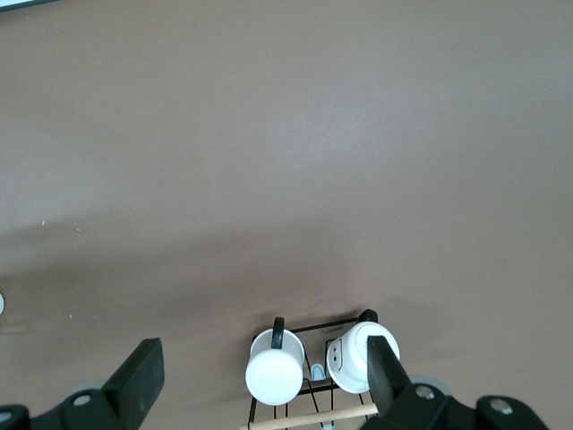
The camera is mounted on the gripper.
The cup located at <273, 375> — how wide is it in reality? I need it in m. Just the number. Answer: 0.080
